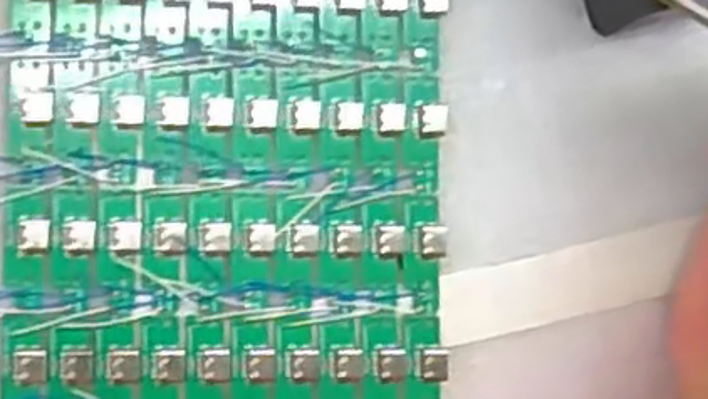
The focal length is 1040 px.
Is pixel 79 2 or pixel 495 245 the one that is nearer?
pixel 79 2

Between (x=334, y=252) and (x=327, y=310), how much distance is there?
1.6 cm

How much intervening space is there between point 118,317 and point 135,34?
74 millimetres

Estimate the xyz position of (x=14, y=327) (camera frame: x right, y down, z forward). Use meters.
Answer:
(-0.085, 0.032, 0.255)

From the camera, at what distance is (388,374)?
0.913 ft

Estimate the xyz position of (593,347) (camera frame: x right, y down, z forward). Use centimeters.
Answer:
(6.6, 4.2, 30.2)

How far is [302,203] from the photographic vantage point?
0.909ft

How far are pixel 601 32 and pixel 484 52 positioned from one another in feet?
0.111

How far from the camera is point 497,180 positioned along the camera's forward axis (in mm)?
293

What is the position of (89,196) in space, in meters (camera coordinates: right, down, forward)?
(-0.068, -0.001, 0.263)

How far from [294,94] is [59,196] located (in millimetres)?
68

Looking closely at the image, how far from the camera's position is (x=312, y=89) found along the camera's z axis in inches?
11.01

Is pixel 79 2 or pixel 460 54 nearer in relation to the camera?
pixel 79 2

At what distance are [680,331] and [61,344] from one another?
0.552 feet

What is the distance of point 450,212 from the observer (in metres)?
0.289

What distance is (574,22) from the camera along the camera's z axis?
0.302 meters

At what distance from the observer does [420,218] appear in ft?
0.937

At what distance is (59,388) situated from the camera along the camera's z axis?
0.256 meters

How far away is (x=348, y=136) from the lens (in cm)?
28.0

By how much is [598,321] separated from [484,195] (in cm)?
4.8
